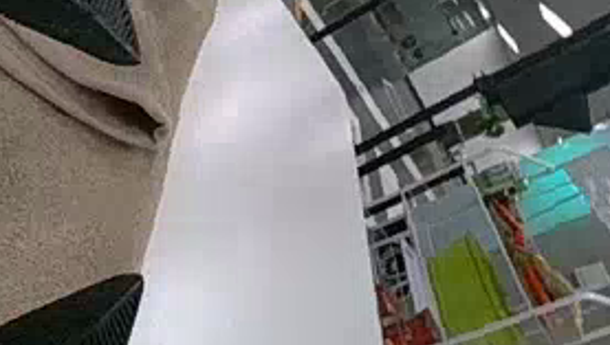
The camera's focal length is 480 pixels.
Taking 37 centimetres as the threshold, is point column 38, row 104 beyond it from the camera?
no
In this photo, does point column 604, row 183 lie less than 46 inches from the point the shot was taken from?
no
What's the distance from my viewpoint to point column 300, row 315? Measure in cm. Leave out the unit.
42.9
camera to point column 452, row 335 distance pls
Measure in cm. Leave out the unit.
149.8
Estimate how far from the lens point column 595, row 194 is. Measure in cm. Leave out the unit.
174.4
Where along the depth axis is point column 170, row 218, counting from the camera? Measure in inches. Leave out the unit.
13.1
